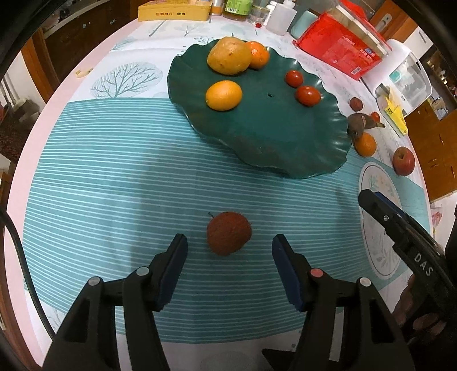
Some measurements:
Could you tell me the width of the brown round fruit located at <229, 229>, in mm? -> Something like 31mm.
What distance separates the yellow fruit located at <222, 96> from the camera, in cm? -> Estimated at 14.5cm.
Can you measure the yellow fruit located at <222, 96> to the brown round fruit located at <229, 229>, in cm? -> Just about 11.9cm.
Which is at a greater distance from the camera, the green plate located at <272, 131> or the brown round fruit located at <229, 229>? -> Looks like the green plate.
